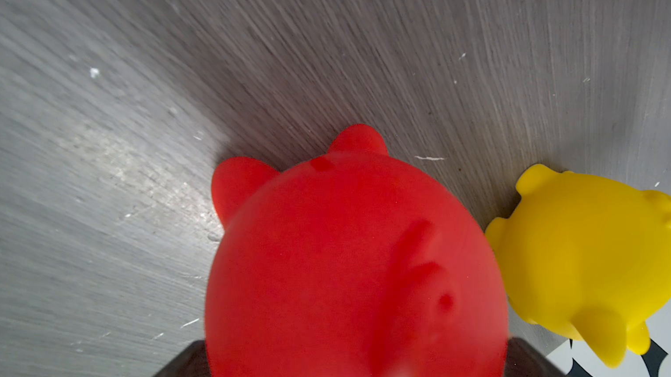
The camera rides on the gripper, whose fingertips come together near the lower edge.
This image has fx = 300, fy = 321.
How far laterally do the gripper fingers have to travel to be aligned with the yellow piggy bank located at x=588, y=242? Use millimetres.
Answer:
145 mm to the right
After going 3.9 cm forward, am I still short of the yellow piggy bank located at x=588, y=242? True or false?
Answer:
True
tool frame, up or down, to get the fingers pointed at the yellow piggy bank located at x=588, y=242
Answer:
Down
